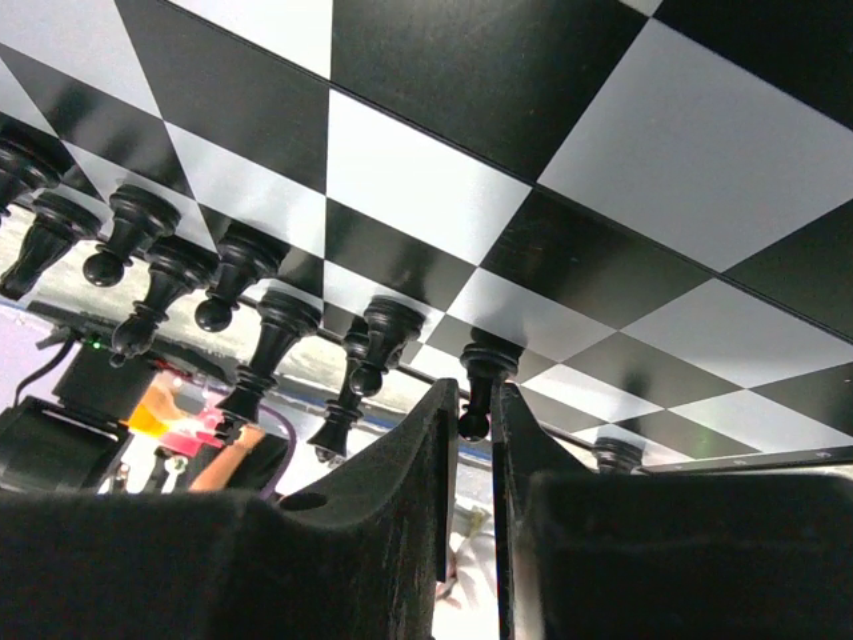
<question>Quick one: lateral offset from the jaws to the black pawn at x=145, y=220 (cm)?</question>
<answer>8.0cm to the left</answer>
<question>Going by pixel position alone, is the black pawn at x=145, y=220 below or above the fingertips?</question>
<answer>above</answer>
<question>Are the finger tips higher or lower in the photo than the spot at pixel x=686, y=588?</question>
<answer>higher</answer>
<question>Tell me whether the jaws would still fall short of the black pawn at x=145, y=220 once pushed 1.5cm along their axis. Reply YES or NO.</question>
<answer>YES</answer>
